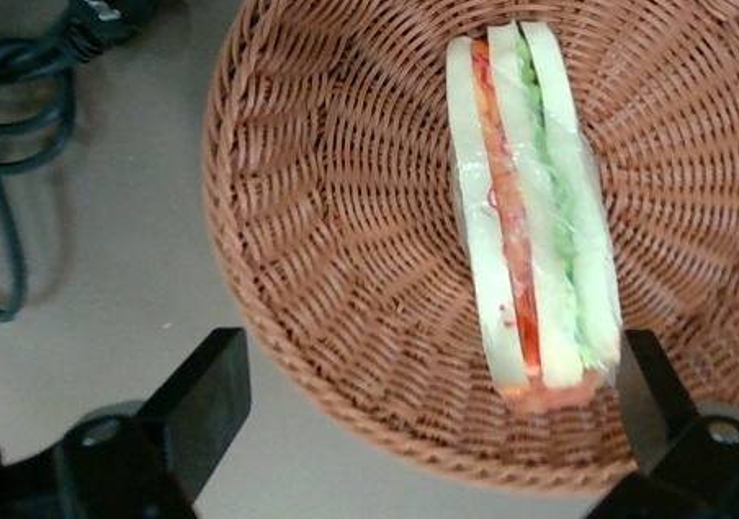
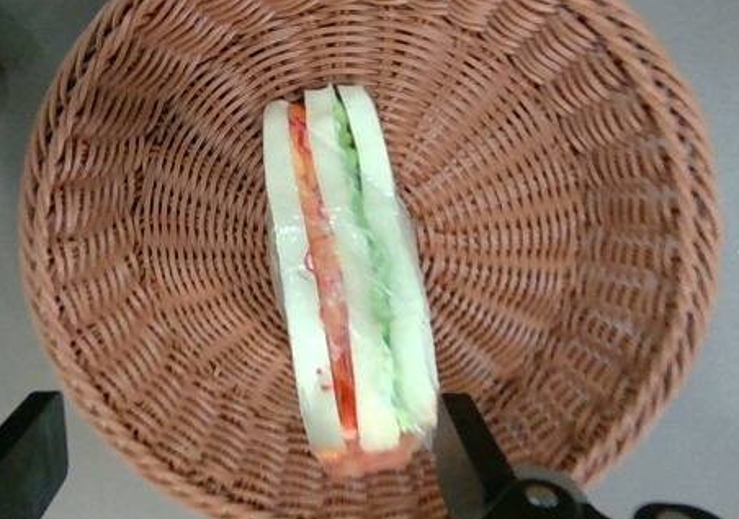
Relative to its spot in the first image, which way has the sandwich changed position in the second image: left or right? Left
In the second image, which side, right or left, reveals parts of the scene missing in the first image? Right
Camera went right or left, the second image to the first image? Left
